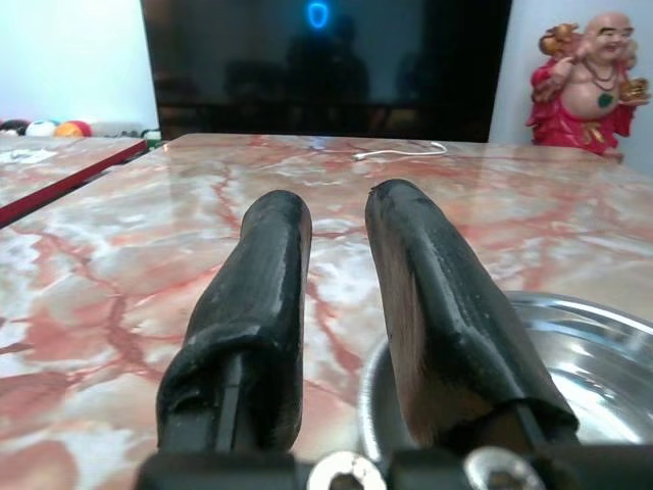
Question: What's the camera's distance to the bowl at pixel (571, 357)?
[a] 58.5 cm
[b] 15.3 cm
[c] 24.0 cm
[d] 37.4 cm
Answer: c

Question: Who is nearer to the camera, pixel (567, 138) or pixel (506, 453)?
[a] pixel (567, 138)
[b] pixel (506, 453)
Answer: b

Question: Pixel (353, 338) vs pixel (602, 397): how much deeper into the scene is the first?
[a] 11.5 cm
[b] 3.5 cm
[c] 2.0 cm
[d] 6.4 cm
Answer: d

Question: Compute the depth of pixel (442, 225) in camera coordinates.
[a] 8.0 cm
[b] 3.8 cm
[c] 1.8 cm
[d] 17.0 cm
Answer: a

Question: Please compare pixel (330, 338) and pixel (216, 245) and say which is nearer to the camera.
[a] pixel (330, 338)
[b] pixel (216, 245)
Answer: a

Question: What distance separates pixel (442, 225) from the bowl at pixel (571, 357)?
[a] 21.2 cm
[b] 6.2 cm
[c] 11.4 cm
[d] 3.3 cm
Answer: a

